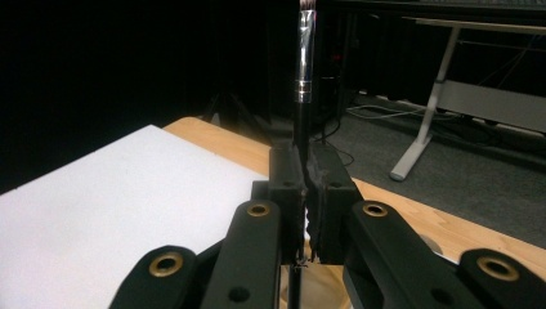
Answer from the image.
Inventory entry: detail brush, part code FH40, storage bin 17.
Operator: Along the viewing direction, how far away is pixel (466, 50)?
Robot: about 1.5 meters
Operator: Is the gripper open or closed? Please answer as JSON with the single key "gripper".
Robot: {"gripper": "closed"}
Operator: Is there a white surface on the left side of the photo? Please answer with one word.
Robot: Yes
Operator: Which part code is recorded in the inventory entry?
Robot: Part code FH40
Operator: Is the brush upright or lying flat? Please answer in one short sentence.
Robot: The brush is upright.
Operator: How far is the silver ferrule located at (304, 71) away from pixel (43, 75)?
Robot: about 1.1 meters
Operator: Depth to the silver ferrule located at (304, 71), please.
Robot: about 0.1 meters
